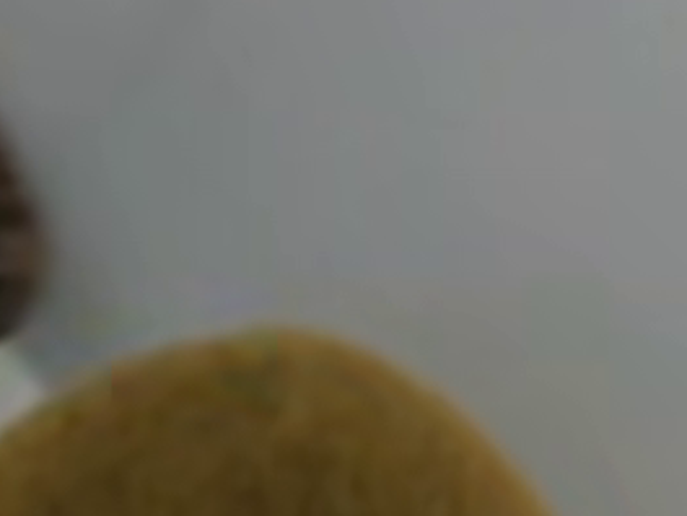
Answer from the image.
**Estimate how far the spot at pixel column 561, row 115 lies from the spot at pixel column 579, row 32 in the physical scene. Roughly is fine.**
2 cm.

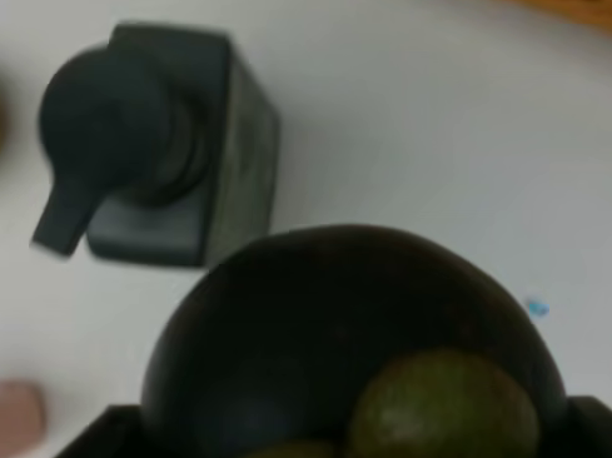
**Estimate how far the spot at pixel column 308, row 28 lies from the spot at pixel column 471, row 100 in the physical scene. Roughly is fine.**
7 cm.

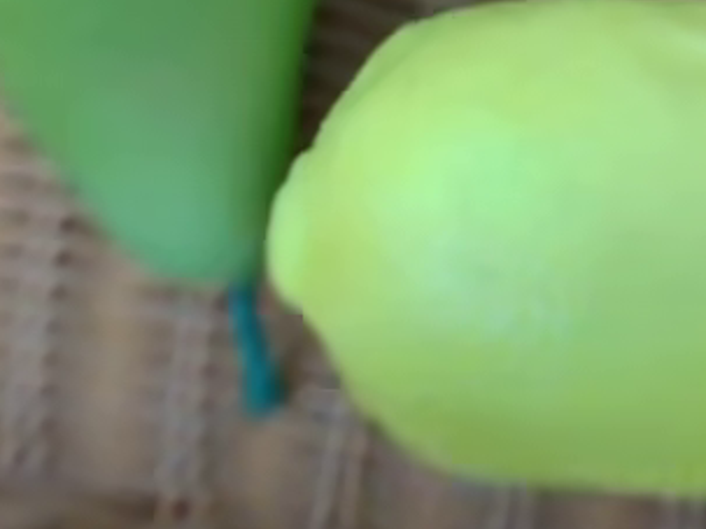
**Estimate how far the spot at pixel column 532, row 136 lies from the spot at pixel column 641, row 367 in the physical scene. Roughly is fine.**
3 cm.

